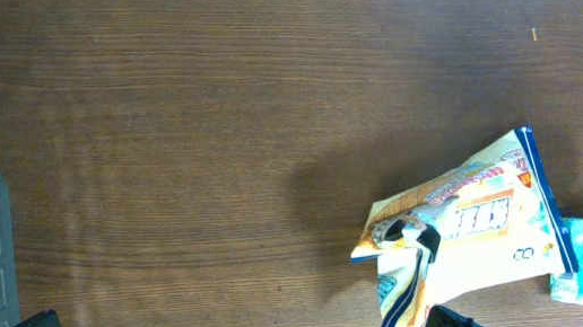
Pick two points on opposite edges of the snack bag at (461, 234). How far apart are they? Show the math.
Actual size ≈ 16.8 cm
Endpoints: (378, 270), (553, 196)
Size in the image = √((553 − 378)² + (270 − 196)²) = 190 px
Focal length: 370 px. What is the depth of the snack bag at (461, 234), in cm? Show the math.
Distance from the camera = focal length × actual size / size in the image = 370 × 16.8 / 190 = 32.7 cm
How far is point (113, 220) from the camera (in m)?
0.317
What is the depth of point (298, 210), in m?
0.333
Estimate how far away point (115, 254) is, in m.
0.314
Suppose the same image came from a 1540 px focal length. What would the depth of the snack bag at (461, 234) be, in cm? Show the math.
Distance from the camera = focal length × actual size / size in the image = 1540 × 16.8 / 190 = 136.2 cm
